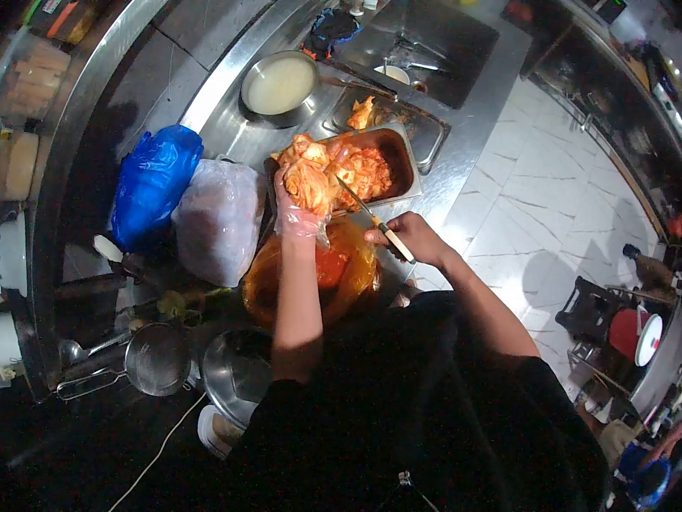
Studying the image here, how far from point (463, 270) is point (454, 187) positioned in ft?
1.14

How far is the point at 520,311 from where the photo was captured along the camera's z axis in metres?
1.35

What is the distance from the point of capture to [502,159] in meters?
1.29

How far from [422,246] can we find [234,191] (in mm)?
417

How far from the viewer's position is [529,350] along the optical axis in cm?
30.2

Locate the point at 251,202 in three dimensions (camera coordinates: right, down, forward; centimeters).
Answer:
(-21.2, -12.5, 58.7)

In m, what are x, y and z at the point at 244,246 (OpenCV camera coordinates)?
(-0.230, -0.021, 0.600)

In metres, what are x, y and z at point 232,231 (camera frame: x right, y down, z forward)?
(-0.250, -0.055, 0.570)

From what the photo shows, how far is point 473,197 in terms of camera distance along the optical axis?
1.33 m

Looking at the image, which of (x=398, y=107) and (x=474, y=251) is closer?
(x=398, y=107)

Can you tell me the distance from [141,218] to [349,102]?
601mm

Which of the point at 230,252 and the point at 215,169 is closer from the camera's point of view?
the point at 215,169

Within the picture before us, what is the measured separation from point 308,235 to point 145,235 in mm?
403

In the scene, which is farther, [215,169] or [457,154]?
[457,154]

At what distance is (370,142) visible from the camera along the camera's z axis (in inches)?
21.45

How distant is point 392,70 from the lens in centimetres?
85.2

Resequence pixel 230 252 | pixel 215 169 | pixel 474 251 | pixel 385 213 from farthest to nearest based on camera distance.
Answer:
pixel 474 251 → pixel 385 213 → pixel 230 252 → pixel 215 169

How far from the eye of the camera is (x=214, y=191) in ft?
1.63

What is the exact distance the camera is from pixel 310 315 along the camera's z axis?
41.9 cm

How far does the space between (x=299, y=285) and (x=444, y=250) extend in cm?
24.0

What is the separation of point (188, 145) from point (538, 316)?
194.2cm

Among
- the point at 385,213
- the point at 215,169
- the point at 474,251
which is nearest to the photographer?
the point at 215,169

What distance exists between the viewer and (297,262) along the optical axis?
42.8cm
